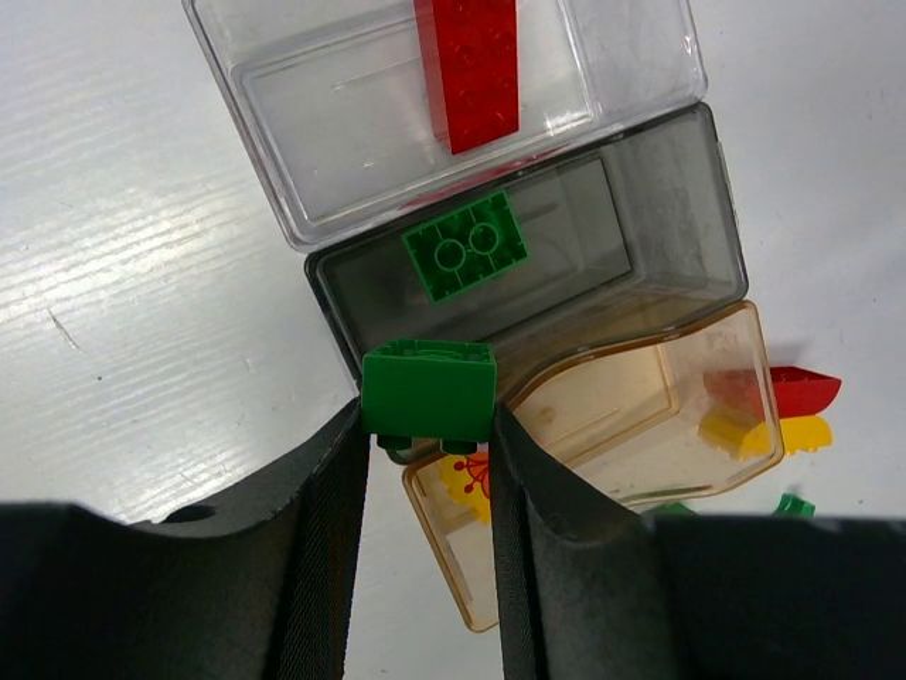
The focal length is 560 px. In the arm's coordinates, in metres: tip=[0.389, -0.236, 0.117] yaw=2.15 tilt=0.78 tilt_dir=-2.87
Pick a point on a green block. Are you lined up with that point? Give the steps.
Green block: at (429, 394)
Spot straight below the gripper: (429, 409)
Offset right in the picture ≈ -0.004 m
Offset up in the picture ≈ 0.009 m
Picture right, in the arm's axes = (cos(yaw), sin(yaw)) = (cos(2.15), sin(2.15)) = (-0.547, 0.837)
Picture up, in the arm's axes = (-sin(yaw), cos(yaw)) = (-0.837, -0.547)
Move = offset right × picture right + offset up × picture up = -0.004 × (-0.547, 0.837) + 0.009 × (-0.837, -0.547) = (-0.005, -0.008) m
New position = tip + move = (0.389, -0.236) + (-0.005, -0.008) = (0.384, -0.244) m
Distance to move = √((-0.005)² + (-0.008)²) = 0.009 m
Lined up (within 0.02 m)? 0.009 < 0.02, so yes
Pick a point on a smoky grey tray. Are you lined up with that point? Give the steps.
Smoky grey tray: at (637, 213)
Spot straight below the gripper: (429, 409)
Offset right in the picture ≈ 0.127 m
Offset up in the picture ≈ 0.064 m
Picture right, in the arm's axes = (cos(yaw), sin(yaw)) = (cos(2.15), sin(2.15)) = (-0.547, 0.837)
Picture up, in the arm's axes = (-sin(yaw), cos(yaw)) = (-0.837, -0.547)
Move = offset right × picture right + offset up × picture up = 0.127 × (-0.547, 0.837) + 0.064 × (-0.837, -0.547) = (-0.123, 0.071) m
New position = tip + move = (0.389, -0.236) + (-0.123, 0.071) = (0.266, -0.165) m
Distance to move = √((-0.123)² + 0.071²) = 0.142 m
Lined up (within 0.02 m)? 0.142 ≥ 0.02, so no
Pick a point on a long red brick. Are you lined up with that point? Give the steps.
Long red brick: at (467, 71)
Spot straight below the gripper: (429, 409)
Offset right in the picture ≈ 0.029 m
Offset up in the picture ≈ 0.109 m
Picture right, in the arm's axes = (cos(yaw), sin(yaw)) = (cos(2.15), sin(2.15)) = (-0.547, 0.837)
Picture up, in the arm's axes = (-sin(yaw), cos(yaw)) = (-0.837, -0.547)
Move = offset right × picture right + offset up × picture up = 0.029 × (-0.547, 0.837) + 0.109 × (-0.837, -0.547) = (-0.107, -0.035) m
New position = tip + move = (0.389, -0.236) + (-0.107, -0.035) = (0.282, -0.271) m
Distance to move = √((-0.107)² + (-0.035)²) = 0.113 m
Lined up (within 0.02 m)? 0.113 ≥ 0.02, so no
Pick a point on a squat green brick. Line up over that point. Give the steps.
Squat green brick: at (469, 251)
Spot straight below the gripper: (429, 409)
Offset right in the picture ≈ 0.037 m
Offset up in the picture ≈ 0.044 m
Picture right, in the arm's axes = (cos(yaw), sin(yaw)) = (cos(2.15), sin(2.15)) = (-0.547, 0.837)
Picture up, in the arm's axes = (-sin(yaw), cos(yaw)) = (-0.837, -0.547)
Move = offset right × picture right + offset up × picture up = 0.037 × (-0.547, 0.837) + 0.044 × (-0.837, -0.547) = (-0.057, 0.007) m
New position = tip + move = (0.389, -0.236) + (-0.057, 0.007) = (0.332, -0.229) m
Distance to move = √((-0.057)² + 0.007²) = 0.057 m
Lined up before the move (within 0.02 m)? 0.057 ≥ 0.02, so no
